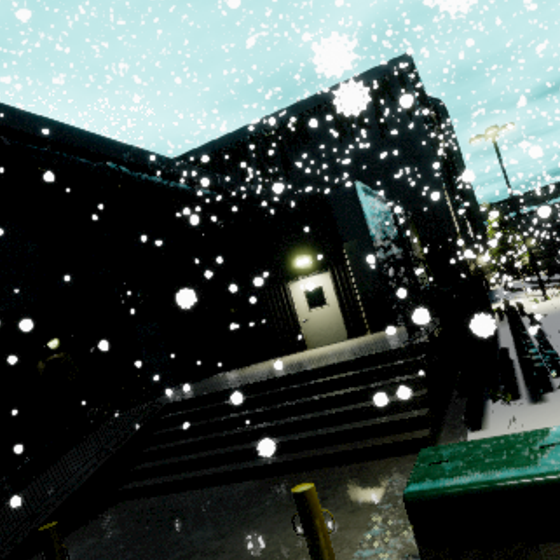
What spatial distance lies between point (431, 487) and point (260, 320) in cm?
1588

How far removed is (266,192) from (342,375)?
23007 mm

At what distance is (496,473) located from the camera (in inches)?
172

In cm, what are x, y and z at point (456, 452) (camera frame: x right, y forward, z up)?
(157, 513, -156)

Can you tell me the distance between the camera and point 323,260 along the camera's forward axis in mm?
19208

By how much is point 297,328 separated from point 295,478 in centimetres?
1005

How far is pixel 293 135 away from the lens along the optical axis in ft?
120

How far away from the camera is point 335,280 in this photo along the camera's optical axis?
19086 millimetres

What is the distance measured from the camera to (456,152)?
43.8 m

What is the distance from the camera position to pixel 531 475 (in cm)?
419

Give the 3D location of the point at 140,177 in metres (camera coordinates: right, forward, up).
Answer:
(-5.04, 19.65, 3.65)

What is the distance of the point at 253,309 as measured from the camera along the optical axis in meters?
20.3

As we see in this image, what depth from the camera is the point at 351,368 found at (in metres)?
12.2

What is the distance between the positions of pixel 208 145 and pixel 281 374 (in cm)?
2714

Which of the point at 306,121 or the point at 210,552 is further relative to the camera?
the point at 306,121

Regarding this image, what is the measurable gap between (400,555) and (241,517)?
126 inches

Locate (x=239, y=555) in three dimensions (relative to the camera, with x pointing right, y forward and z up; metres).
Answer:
(-0.53, 6.97, -3.47)

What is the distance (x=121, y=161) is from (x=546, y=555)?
19.0m

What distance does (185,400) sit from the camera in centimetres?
1371
